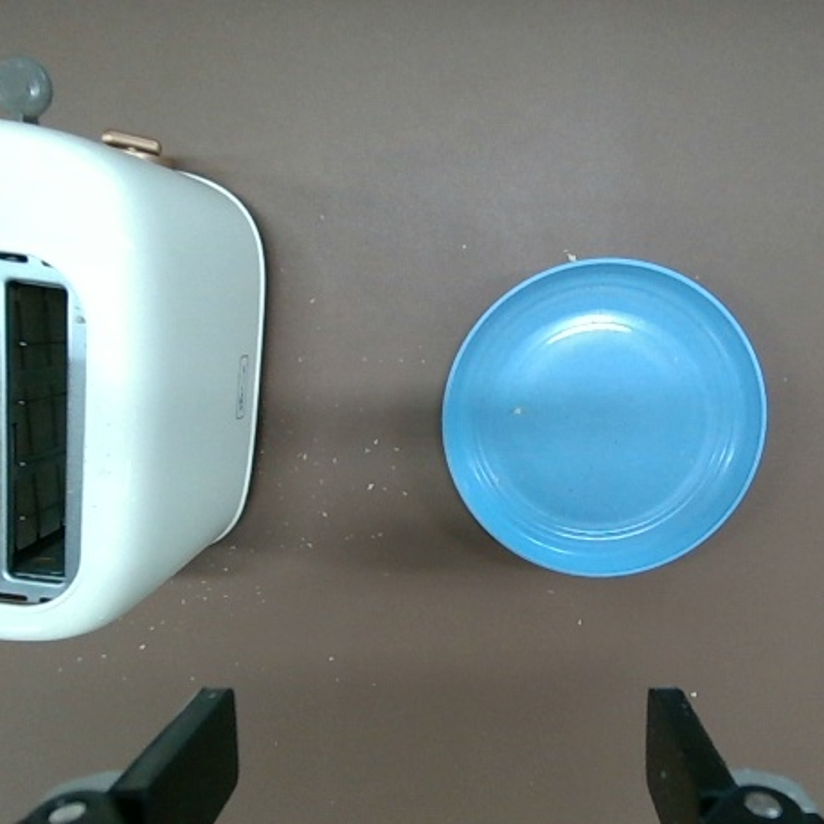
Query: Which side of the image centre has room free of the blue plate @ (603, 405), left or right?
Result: Left.
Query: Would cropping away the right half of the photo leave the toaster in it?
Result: Yes.
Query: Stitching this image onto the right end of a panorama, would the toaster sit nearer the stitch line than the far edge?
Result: Yes.
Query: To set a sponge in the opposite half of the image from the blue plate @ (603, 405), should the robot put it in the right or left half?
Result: Left.
